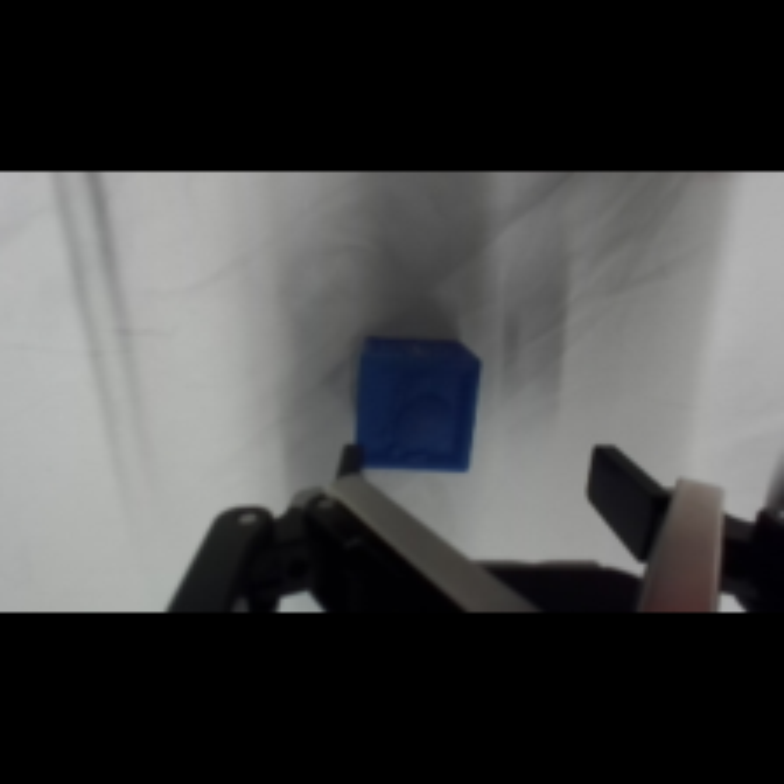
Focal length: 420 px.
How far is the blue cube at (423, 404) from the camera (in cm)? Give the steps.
True span ≈ 5.4 cm
Opposite edges: (360, 401), (475, 407)
Apparent span = sqrt((475 - 360)^2 + (407 - 401)^2) = 115 px
Distance from the camera = focal length * true span / apparent span = 420 * 5.4 / 115 = 19.7 cm
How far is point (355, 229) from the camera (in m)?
0.220
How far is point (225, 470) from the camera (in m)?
0.253
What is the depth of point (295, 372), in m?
0.239
